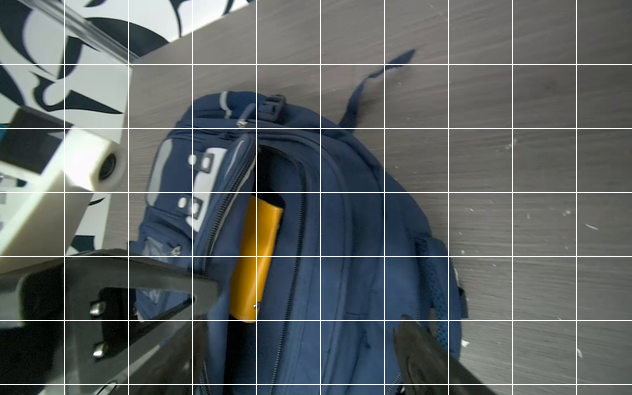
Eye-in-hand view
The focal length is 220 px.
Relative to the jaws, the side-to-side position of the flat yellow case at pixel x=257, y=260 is 4.0 cm left.
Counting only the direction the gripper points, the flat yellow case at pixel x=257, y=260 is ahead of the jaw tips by 8.9 cm.
